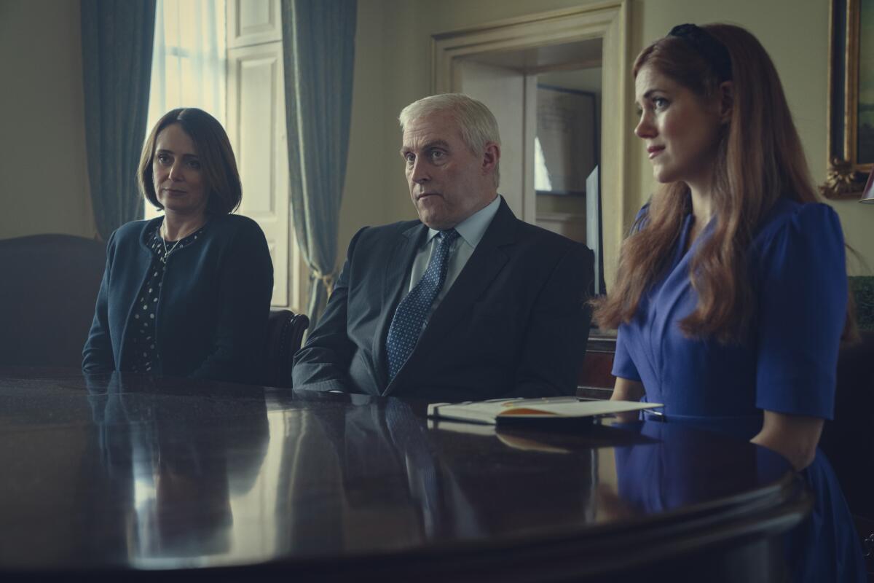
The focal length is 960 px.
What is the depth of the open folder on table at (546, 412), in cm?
137.8
